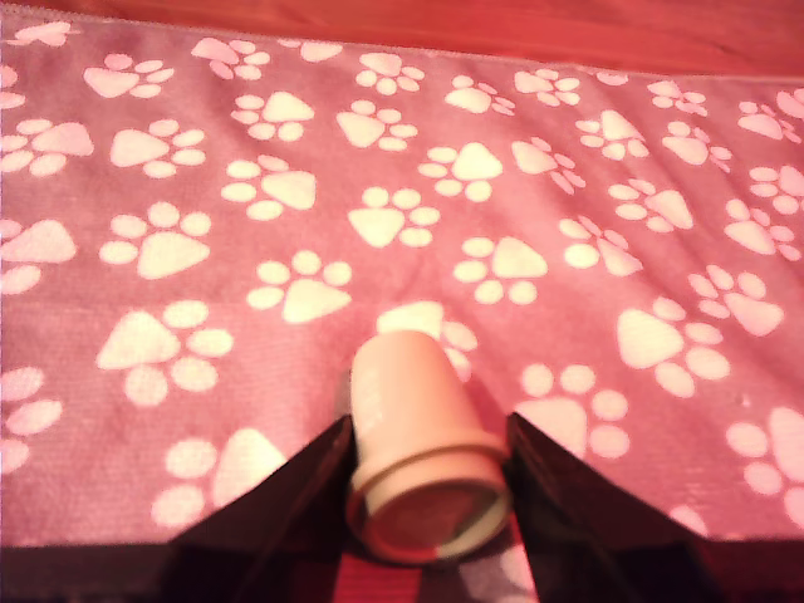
Input: how long is the thing, the small pale plastic coffee capsule near (429, 496)
In inches, please. Digits only.
Output: 2
Input: I need the width of the small pale plastic coffee capsule near (429, 496). In inches, please. Digits only.
Output: 1
Input: Is the small pale plastic coffee capsule near (429, 496) farther from the camera than the paw-print cloth near (233, 206), or is it the other way around?
Output: paw-print cloth
